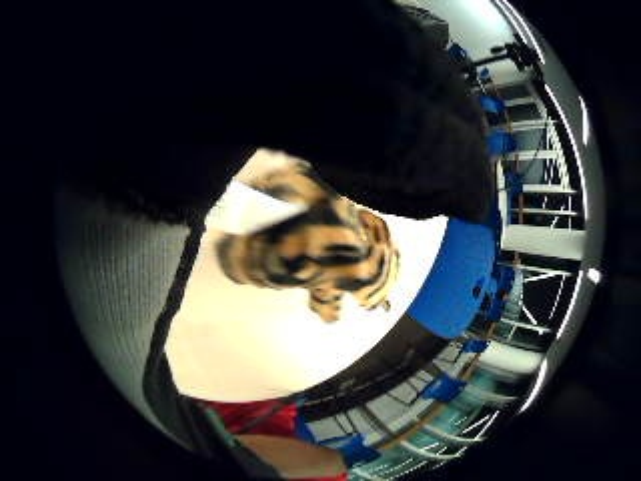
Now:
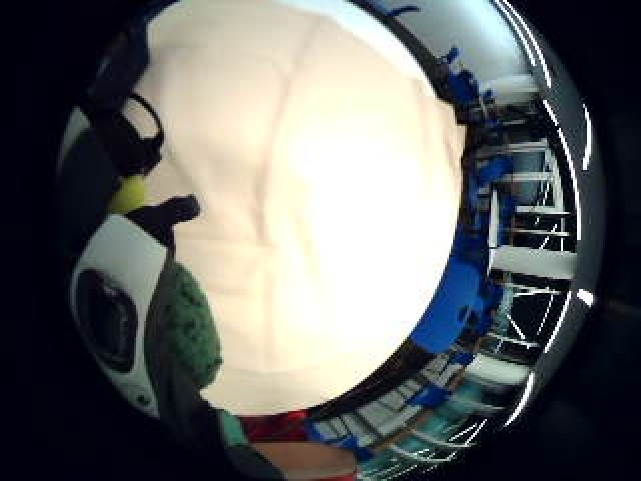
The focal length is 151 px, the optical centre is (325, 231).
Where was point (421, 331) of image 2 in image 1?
[432, 310]
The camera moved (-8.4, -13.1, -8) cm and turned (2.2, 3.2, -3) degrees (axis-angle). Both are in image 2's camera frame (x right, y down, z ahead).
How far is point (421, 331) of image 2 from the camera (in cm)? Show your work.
Match in image 1: (432, 310)
Lens distortion: too large to triangulate
Depth ≈ 53.6 cm
